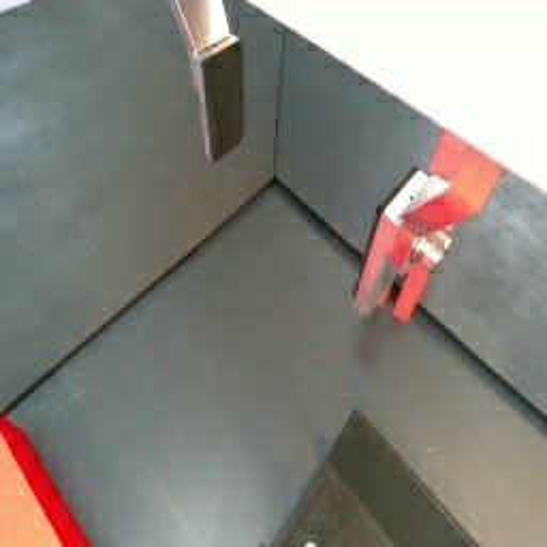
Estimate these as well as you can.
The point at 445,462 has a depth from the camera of 26.8 centimeters.
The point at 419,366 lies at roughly 30.6 centimeters from the camera.
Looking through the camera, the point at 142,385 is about 29.6 centimeters away.
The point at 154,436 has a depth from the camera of 27.6 centimeters.
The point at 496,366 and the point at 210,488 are 25.6 centimeters apart.
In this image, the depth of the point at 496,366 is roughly 29.1 centimeters.
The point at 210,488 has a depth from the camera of 25.8 centimeters.
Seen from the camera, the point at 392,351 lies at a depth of 31.3 centimeters.
